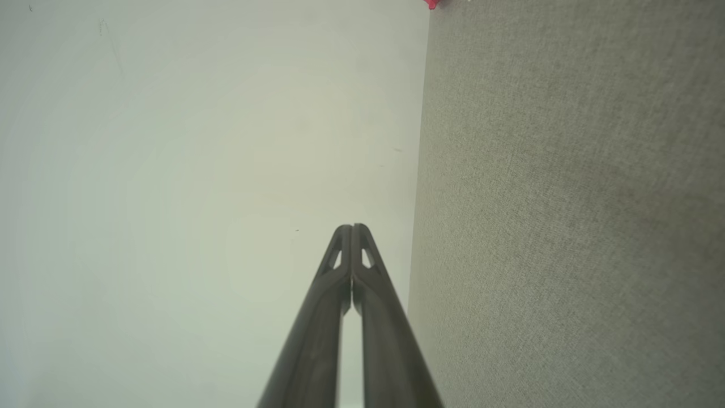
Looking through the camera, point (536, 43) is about 7 in away.
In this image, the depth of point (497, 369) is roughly 9 in.
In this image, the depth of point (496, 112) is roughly 8 in.
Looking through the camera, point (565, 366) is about 6 in away.
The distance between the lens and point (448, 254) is 13 in.
